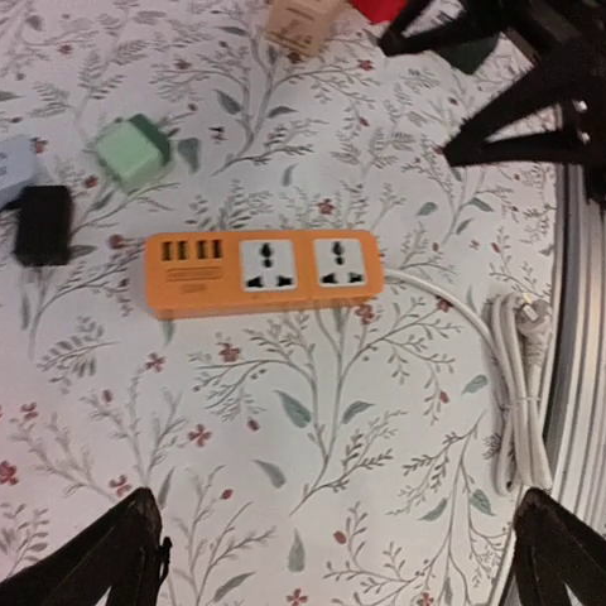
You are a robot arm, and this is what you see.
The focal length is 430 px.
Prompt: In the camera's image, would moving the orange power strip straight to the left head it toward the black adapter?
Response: Yes

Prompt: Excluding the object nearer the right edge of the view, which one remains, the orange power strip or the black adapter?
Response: The black adapter

